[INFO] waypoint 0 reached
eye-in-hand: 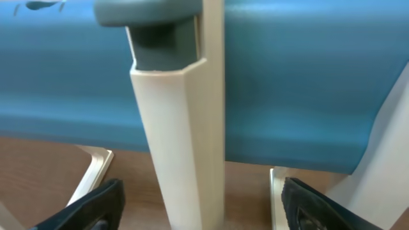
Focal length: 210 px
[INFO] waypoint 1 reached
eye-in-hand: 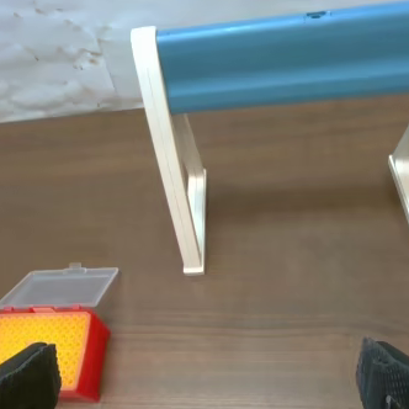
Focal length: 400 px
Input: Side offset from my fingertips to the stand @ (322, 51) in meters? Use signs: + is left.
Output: -0.087
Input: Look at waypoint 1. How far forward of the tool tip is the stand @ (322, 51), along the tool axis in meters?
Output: 0.281
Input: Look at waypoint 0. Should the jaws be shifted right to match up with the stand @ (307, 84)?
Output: Yes
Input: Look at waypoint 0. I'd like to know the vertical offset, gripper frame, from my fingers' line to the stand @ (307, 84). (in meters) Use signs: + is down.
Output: -0.048
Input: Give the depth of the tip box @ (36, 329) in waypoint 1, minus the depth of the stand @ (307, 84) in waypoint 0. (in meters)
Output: 0.353
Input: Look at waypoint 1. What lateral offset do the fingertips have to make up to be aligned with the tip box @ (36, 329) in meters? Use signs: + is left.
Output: 0.189
